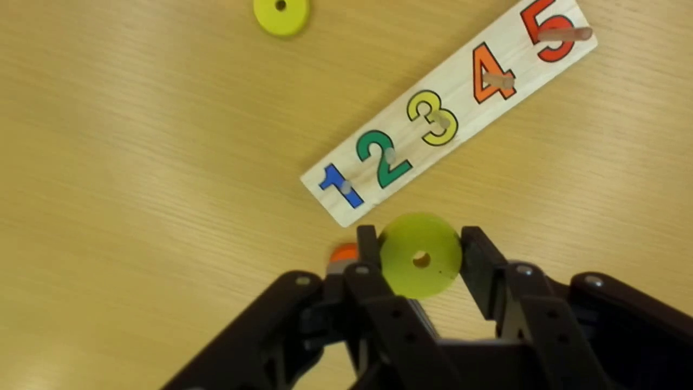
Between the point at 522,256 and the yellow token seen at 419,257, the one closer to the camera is the yellow token seen at 419,257.
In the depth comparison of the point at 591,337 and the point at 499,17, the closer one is the point at 591,337.
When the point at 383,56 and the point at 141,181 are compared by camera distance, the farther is the point at 141,181.
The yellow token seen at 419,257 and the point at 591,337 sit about 0.069m from each other.
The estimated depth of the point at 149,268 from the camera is 0.351m.
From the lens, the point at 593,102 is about 0.279m away.
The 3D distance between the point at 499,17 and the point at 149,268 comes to 0.342m.
